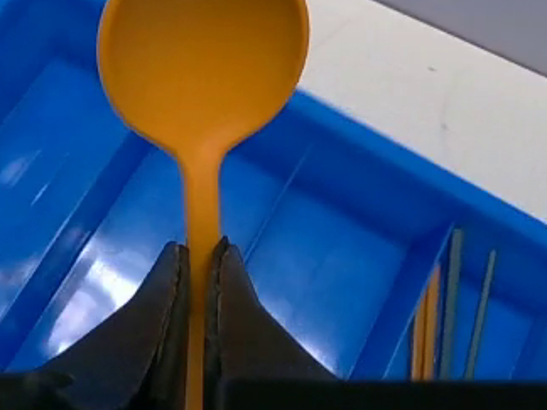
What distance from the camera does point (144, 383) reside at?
0.07 meters

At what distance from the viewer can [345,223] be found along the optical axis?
0.39m

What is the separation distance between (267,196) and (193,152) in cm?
24.5

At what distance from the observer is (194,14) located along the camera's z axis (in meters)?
0.14

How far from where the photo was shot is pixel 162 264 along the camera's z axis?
129 mm

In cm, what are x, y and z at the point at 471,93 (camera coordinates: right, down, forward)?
(12.7, -7.2, 43.3)

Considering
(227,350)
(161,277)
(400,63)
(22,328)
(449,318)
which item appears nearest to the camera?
(227,350)

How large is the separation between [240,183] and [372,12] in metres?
0.15

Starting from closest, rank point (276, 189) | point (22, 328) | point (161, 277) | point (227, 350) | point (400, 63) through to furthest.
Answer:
point (227, 350) < point (161, 277) < point (22, 328) < point (276, 189) < point (400, 63)

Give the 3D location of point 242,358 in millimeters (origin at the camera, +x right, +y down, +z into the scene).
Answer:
(-4, 20, 85)

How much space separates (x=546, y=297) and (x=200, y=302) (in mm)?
302

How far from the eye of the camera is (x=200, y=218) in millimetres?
138

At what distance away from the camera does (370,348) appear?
14.16 inches

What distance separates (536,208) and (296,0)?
322 millimetres

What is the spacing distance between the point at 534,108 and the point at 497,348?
0.526 feet

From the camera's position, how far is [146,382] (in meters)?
0.07

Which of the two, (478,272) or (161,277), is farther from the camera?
(478,272)

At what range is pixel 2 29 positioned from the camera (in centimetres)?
32.5

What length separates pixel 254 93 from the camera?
141mm

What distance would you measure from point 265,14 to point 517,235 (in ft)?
0.76

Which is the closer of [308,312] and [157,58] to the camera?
[157,58]

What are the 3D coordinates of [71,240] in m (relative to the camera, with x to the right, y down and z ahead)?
(-0.109, 0.019, 0.353)
